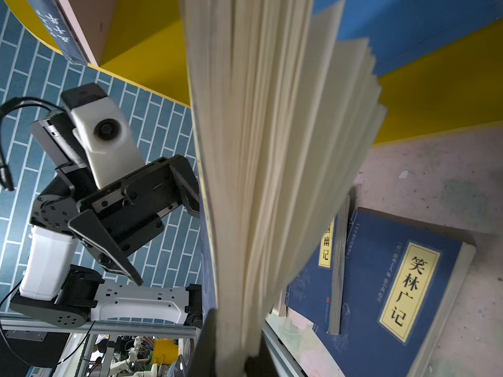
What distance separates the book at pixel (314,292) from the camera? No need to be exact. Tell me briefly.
13 inches from the camera.
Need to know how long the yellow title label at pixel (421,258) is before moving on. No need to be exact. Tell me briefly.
About 4 inches, I think.
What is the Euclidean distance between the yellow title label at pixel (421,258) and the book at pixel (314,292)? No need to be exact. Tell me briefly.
They're about 6 inches apart.
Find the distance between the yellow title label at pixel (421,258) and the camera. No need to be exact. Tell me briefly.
Its depth is about 9 inches.
